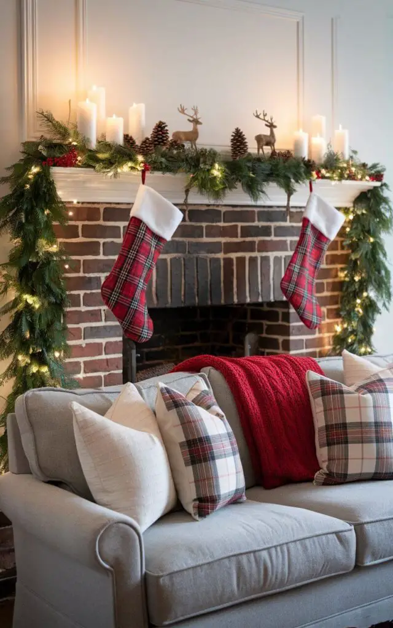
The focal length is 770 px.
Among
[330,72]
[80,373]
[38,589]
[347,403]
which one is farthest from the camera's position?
[330,72]

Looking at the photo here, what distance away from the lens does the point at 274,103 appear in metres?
4.09

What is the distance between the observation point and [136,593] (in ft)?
6.48

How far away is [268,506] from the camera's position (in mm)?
2475

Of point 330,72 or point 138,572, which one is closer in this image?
point 138,572

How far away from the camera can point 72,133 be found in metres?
3.35

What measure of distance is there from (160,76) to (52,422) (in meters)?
2.00

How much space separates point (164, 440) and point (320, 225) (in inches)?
73.1

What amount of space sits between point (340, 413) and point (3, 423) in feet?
4.61

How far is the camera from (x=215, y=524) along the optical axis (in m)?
2.28

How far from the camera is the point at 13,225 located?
325cm

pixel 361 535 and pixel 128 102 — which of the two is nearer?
pixel 361 535

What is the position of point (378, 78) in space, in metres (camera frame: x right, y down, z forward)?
(1.06, -1.38, 4.50)

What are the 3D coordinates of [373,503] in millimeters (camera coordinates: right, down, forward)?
(575, 619, 2512)

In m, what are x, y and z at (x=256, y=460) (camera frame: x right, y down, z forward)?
(0.22, 0.53, 2.80)

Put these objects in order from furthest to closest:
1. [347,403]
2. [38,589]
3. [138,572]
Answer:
[347,403], [38,589], [138,572]

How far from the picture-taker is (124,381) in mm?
3926

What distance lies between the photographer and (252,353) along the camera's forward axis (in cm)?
438

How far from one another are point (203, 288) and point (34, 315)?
3.11 feet

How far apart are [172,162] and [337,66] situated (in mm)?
1379

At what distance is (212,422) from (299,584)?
0.56m

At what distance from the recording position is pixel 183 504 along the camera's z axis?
2.39 meters
